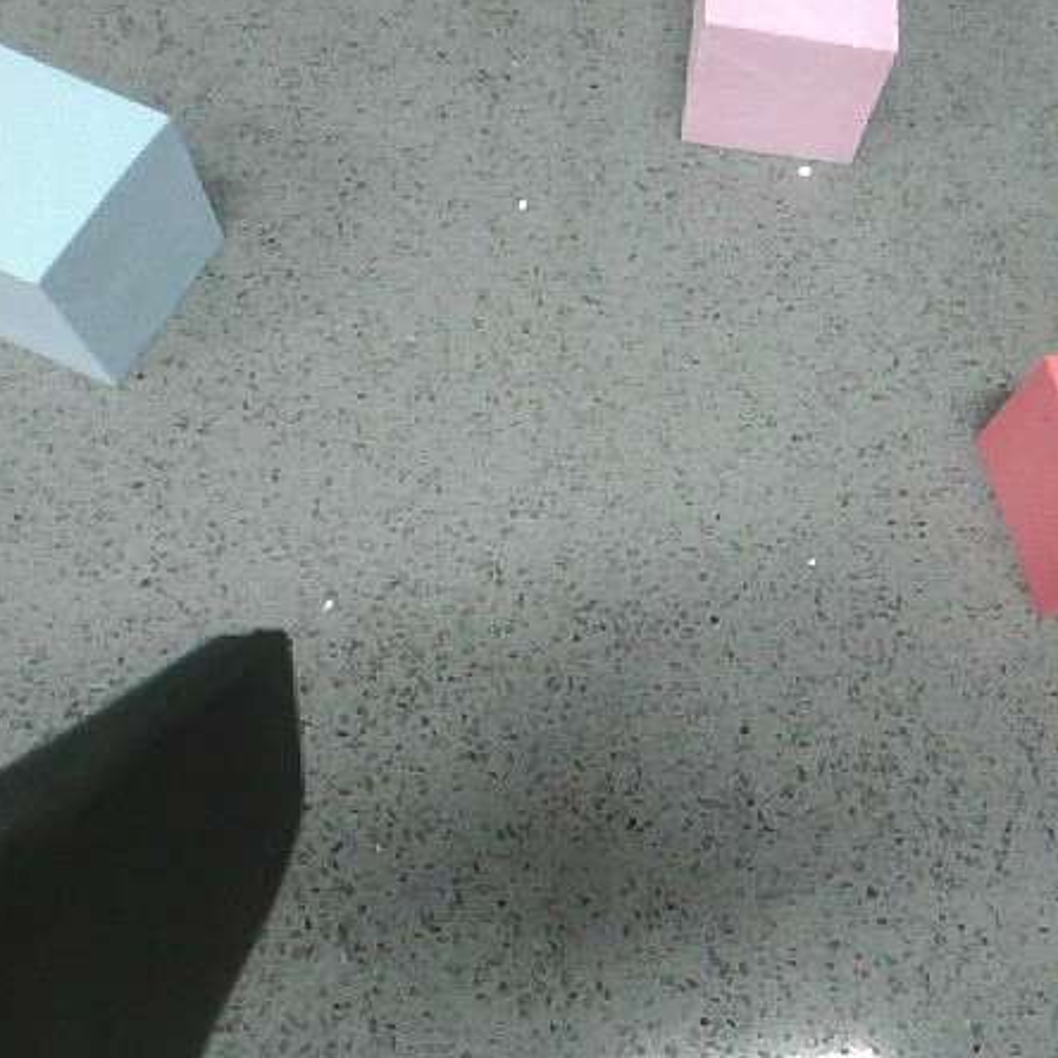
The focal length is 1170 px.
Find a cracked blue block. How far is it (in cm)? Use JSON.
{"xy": [77, 229], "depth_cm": 30.7}
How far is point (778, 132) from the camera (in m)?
0.409
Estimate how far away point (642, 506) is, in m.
0.360
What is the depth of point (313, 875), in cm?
30.7
